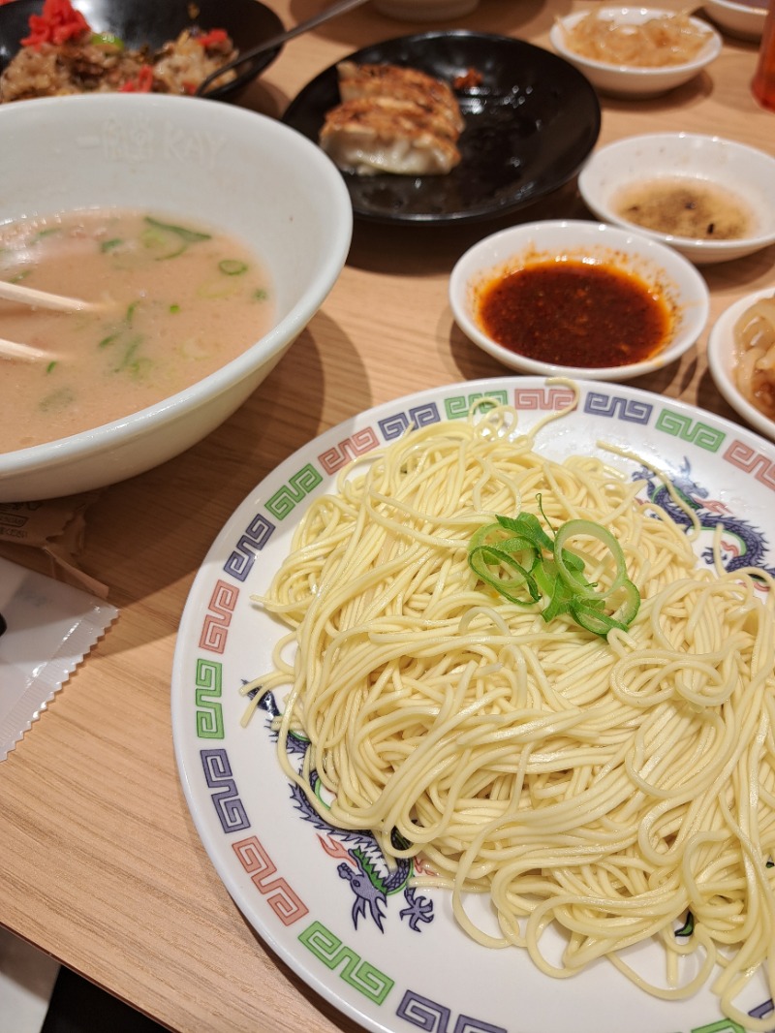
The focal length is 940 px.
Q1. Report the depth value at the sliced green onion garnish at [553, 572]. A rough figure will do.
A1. Approx. 288 mm

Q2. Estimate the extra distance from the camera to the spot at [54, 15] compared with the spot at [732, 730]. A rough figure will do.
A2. Approx. 200 mm

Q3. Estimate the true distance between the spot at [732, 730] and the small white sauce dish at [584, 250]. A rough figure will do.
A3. Approx. 222 mm

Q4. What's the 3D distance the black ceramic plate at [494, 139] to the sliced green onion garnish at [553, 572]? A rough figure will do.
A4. Approx. 267 mm

